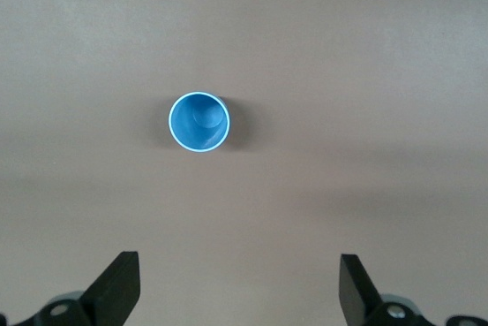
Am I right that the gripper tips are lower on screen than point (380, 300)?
no
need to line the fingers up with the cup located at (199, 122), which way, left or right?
left
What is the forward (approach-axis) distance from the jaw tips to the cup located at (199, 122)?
about 38.5 cm
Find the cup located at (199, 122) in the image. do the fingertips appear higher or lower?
lower
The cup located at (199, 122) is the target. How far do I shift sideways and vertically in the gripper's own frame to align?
left by 8.9 cm / up by 3.8 cm
